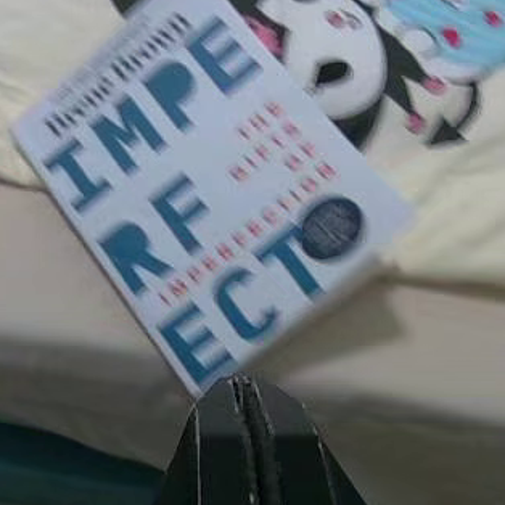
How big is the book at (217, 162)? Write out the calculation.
True span: about 14.5 cm
Edges: (97, 259), (305, 92)
Span in pixels = sqrt((305 - 97)^2 + (259 - 92)^2) = 267 px
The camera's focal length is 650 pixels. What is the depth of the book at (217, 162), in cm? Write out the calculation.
Depth = focal length * true span / span in pixels = 650 * 14.5 / 267 = 35.3 cm
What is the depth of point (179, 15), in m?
0.374
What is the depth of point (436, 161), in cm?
37.4
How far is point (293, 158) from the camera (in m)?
0.338
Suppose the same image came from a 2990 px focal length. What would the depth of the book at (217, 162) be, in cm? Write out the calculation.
Depth = focal length * true span / span in pixels = 2990 * 14.5 / 267 = 162.4 cm
